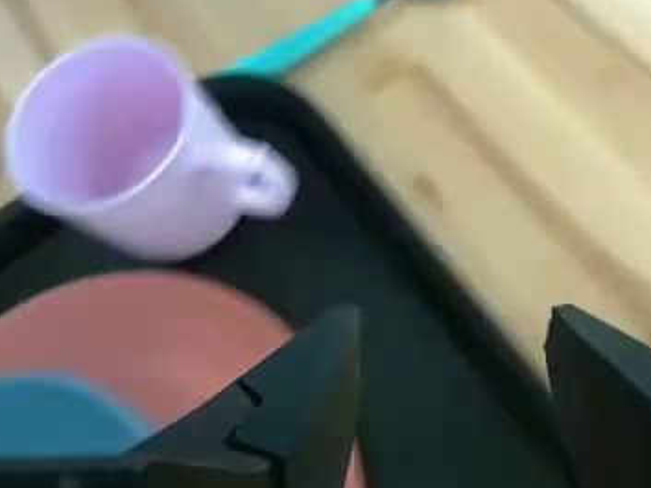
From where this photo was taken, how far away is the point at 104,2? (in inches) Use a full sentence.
From where the picture was taken, the point at 104,2 is about 16.9 in away.
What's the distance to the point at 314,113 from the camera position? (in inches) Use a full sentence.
From the lens, the point at 314,113 is about 13.4 in away.
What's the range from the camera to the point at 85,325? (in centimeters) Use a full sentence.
The depth of the point at 85,325 is 34.0 cm.
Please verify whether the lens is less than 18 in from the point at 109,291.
yes
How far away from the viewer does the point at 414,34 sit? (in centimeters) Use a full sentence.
The point at 414,34 is at a depth of 36.4 cm.
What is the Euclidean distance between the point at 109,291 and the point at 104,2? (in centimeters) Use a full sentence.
The real-world distance between the point at 109,291 and the point at 104,2 is approximately 21.3 cm.
